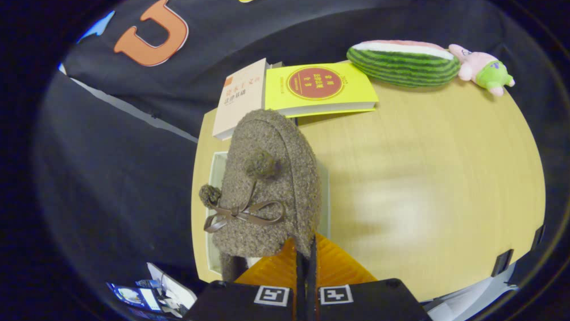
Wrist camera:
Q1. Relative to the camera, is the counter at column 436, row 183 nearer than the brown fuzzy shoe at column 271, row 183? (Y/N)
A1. N

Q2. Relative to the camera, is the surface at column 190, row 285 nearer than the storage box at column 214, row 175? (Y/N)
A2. N

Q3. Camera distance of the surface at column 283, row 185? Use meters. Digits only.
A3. 0.132

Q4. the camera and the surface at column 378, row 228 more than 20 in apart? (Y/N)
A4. N

